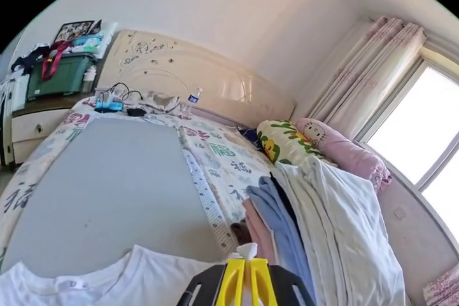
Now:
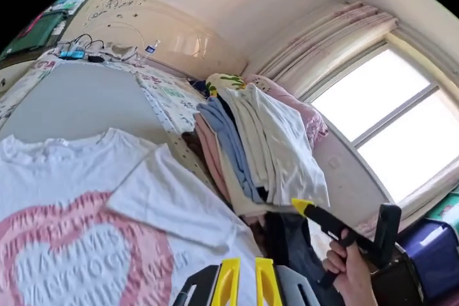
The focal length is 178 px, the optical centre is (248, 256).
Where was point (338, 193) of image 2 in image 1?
[404, 248]
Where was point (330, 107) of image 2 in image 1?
[387, 145]
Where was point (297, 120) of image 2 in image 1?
[371, 197]
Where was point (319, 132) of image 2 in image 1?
[383, 179]
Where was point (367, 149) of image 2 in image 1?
[431, 191]
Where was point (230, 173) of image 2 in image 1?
hidden
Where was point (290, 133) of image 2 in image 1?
[366, 226]
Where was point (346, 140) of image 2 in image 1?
[409, 184]
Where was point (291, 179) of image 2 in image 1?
[366, 304]
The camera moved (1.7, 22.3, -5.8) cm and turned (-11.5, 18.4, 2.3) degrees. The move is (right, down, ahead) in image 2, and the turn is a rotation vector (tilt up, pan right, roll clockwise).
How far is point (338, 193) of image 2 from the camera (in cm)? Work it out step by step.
Same point in image 1: (404, 248)
Lens distortion: too large to triangulate
Estimated depth ≈ 152.1 cm
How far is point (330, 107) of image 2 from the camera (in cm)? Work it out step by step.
Same point in image 1: (387, 145)
Lens distortion: too large to triangulate
Estimated depth ≈ 147.9 cm
